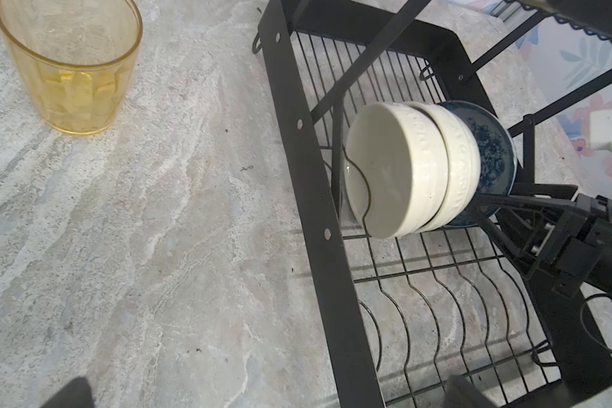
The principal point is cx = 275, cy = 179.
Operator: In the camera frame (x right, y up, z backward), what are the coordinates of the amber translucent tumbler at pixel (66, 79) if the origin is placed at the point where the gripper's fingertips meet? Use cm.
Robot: -12.3, 11.4, -12.4
